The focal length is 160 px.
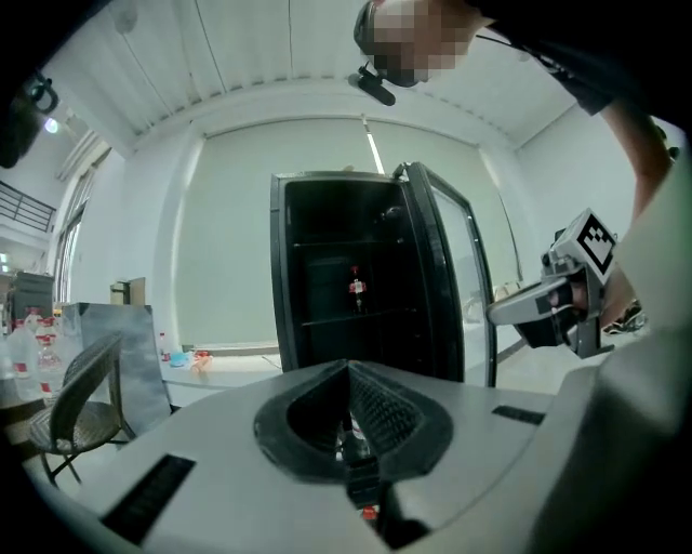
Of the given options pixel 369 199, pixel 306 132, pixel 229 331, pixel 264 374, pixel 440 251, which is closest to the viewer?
pixel 440 251

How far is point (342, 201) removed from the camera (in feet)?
1.434

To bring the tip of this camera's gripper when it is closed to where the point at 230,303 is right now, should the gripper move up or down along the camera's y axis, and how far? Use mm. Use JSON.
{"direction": "down", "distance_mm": 127}

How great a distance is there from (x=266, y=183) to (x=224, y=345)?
51.34 inches

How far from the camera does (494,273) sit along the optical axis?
128.3 cm

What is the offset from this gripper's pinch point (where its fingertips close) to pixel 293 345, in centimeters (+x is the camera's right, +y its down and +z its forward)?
(-11.2, 8.4, 19.9)

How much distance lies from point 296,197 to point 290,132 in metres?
1.590

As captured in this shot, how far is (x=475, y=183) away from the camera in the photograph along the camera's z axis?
1420 millimetres

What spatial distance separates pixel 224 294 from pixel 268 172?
106.1 centimetres

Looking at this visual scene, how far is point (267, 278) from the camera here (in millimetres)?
1064

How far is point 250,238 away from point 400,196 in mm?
1084

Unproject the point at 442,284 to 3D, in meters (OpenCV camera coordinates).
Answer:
(0.226, 0.013, 0.344)

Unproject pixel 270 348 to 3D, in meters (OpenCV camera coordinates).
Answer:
(-0.496, 0.476, 0.990)

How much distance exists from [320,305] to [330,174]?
1.409ft

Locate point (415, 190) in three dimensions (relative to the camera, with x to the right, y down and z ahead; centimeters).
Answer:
(19.2, -23.7, 39.1)

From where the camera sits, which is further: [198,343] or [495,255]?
[495,255]

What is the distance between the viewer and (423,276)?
38.8 cm

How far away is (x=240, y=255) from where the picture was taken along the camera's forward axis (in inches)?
41.85

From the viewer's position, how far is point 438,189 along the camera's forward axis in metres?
0.410

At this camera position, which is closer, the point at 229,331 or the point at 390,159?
the point at 229,331

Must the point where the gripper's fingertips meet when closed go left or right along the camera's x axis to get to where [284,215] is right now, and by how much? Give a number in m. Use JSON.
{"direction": "left", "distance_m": 0.145}

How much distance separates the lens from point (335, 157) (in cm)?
125.9

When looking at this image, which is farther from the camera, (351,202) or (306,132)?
(306,132)

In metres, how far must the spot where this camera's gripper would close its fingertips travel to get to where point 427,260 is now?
0.349

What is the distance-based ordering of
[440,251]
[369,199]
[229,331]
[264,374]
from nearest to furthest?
[440,251]
[369,199]
[264,374]
[229,331]

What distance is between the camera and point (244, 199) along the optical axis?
1.123 m

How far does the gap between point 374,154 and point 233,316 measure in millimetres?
1830
